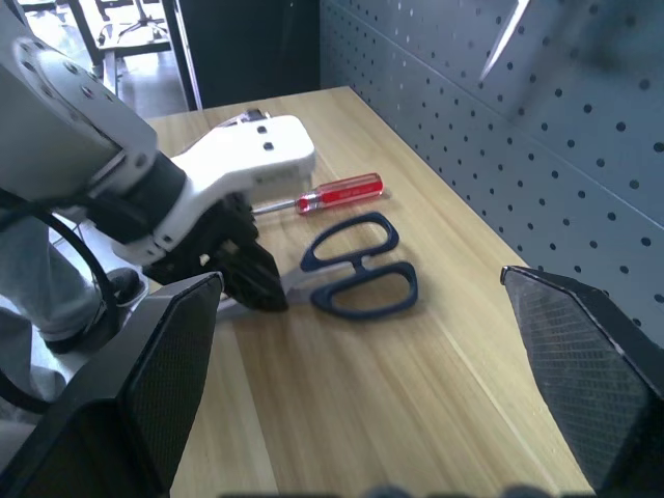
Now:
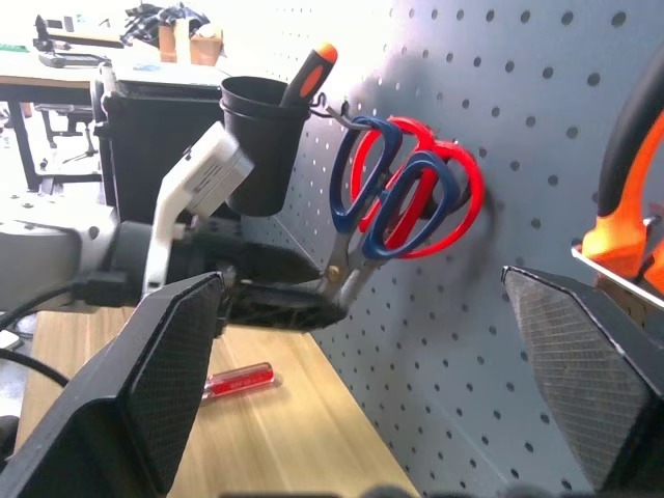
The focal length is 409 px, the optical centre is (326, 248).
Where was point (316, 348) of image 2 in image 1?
[424, 165]
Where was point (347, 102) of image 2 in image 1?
out of view
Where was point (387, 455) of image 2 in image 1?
[515, 259]
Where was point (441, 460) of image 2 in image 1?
[593, 249]
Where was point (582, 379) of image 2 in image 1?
on the gripper
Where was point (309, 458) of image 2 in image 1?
[431, 259]
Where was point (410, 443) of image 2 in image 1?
[548, 240]
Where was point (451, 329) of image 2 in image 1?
[640, 75]
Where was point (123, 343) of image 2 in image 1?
on the gripper
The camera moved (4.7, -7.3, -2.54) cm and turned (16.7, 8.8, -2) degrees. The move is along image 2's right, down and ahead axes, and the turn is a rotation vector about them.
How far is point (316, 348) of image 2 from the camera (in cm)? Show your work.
Match in image 1: (424, 165)
Lens distortion: small
Without the rotation = (424, 165) rotated by (-16.7, -8.8, 2) degrees = (359, 288)
Parallax in y = 288 - 348 = -60 px
Pixels from centre = 288 - 248 = 40 px
Depth = (focal length * move down - pixels from centre * move ahead) / parallax = (409 * (-7.3) - 40 * (-2.54)) / (-60) = (-2985.7 - (-101.6)) / (-60) = -2884.1 / (-60) = 48.1 cm
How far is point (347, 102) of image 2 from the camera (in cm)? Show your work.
Match in image 1: out of view, so can't triangulate
Depth: about 36.0 cm
